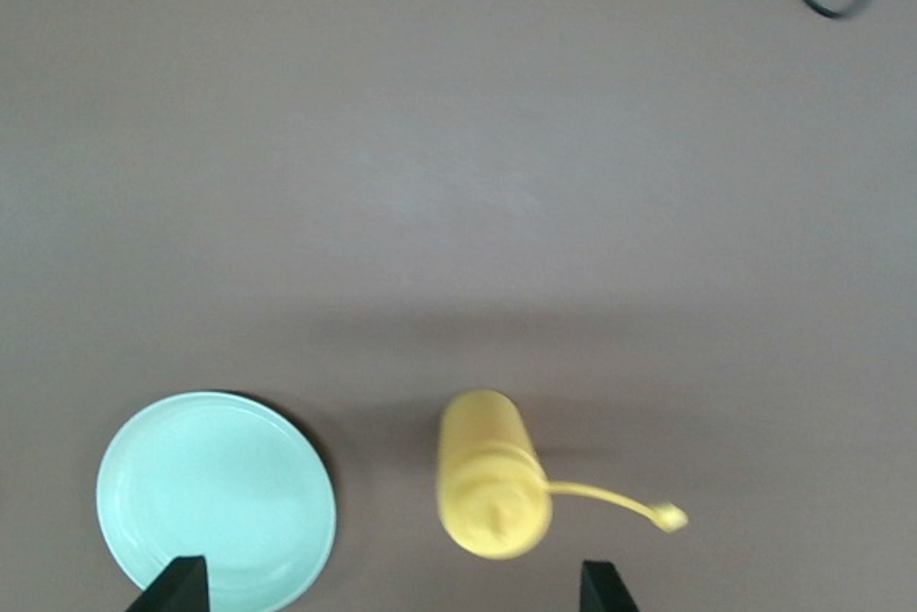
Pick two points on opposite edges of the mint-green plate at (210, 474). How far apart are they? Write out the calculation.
True size ≈ 20.0 cm
Edge pixels: (105, 454), (329, 551)
Size in the image = √((329 − 105)² + (551 − 454)²) = 244 px
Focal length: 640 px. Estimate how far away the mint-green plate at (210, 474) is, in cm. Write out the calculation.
Depth = focal length × true size / size in the image = 640 × 20.0 / 244 = 52.5 cm
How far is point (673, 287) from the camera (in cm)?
49.8
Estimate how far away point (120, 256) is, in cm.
51.3
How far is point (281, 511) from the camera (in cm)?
53.6
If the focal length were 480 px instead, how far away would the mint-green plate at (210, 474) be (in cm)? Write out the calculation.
Depth = focal length × true size / size in the image = 480 × 20.0 / 244 = 39.3 cm
